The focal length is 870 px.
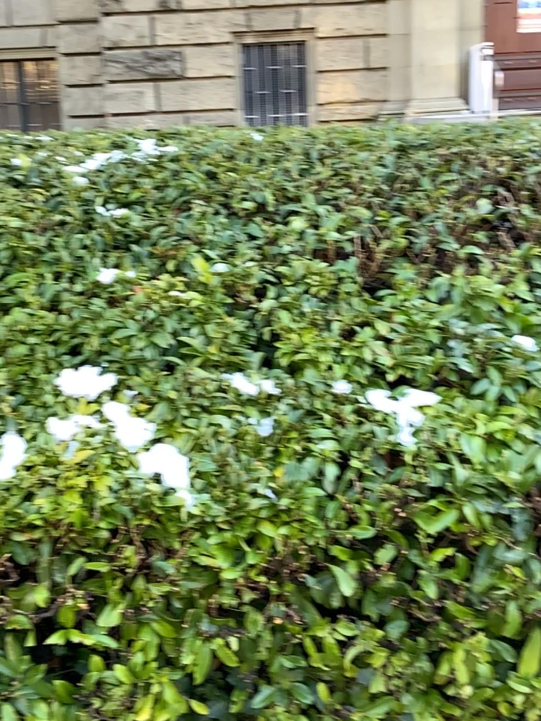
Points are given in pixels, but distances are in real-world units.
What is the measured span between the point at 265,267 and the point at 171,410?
610 mm

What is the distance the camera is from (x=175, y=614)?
2.12 meters

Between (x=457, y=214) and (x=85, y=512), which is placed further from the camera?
(x=457, y=214)

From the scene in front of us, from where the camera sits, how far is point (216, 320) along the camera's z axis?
7.94ft

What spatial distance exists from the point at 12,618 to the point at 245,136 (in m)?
2.04

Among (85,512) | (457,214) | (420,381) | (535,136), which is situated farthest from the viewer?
(535,136)

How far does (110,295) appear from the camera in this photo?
2.50 metres

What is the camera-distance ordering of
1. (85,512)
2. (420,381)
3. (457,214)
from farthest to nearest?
(457,214)
(420,381)
(85,512)

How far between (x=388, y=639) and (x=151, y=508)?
2.14ft

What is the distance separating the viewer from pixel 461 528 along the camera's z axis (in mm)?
2059

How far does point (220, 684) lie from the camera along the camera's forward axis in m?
2.16

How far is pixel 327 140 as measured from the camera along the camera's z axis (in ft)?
10.7

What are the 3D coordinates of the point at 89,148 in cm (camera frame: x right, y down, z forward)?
(-70, -82, 330)

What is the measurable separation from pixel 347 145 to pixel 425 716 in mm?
1969

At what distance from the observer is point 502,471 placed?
2.11 m

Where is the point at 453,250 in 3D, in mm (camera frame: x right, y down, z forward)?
(569, -341, 2680)

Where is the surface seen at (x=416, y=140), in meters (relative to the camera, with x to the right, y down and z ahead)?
(0.55, -0.83, 3.21)

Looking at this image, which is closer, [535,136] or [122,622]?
[122,622]

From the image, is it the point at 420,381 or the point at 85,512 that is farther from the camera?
the point at 420,381

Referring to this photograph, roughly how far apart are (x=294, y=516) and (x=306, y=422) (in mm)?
244

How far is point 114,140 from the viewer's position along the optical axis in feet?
11.2

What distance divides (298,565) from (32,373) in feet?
2.80

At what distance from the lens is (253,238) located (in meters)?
2.72
